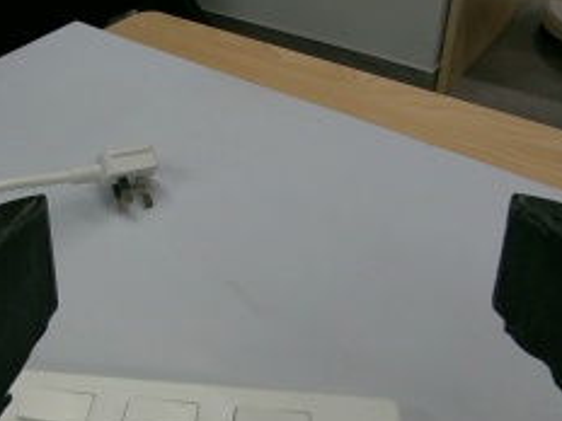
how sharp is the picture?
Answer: a bit soft and grainy
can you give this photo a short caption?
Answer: a white plug between dark gripper fingers
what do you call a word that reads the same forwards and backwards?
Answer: a palindrome
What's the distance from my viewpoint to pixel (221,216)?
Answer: 32.3 centimetres
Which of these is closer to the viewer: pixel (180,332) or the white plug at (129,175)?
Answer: pixel (180,332)
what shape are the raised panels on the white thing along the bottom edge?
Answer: they look roughly rectangular.
